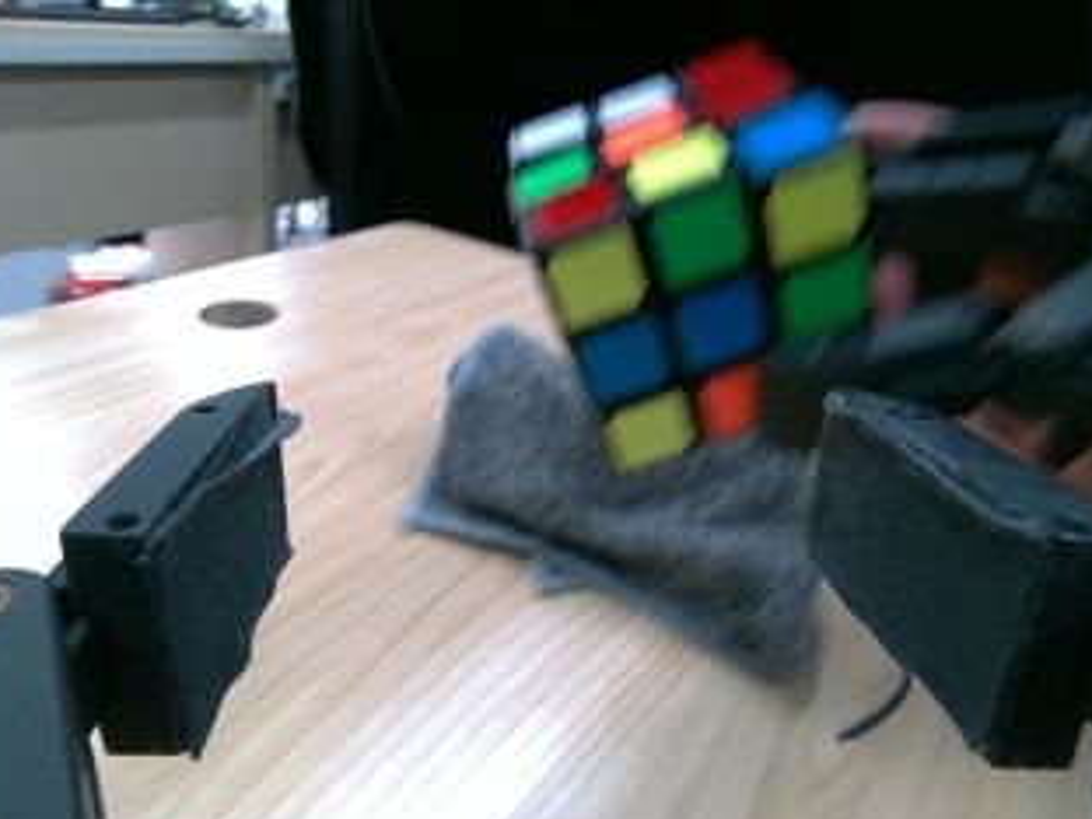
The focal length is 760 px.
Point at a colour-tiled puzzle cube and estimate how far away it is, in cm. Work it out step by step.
Pixel: (691, 183)
Opposite edges: (555, 308), (866, 188)
Size in pixels = √((866 − 555)² + (308 − 188)²) = 333 px
True size ≈ 5.5 cm
Distance from the camera = focal length × true size / size in pixels = 760 × 5.5 / 333 = 12.6 cm
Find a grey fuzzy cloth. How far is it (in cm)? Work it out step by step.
Pixel: (677, 533)
Opposite edges: (447, 425), (816, 586)
Size in pixels = √((816 − 447)² + (586 − 425)²) = 403 px
True size ≈ 15.2 cm
Distance from the camera = focal length × true size / size in pixels = 760 × 15.2 / 403 = 28.7 cm
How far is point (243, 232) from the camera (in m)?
1.927
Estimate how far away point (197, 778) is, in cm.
20.0
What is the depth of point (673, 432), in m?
0.153
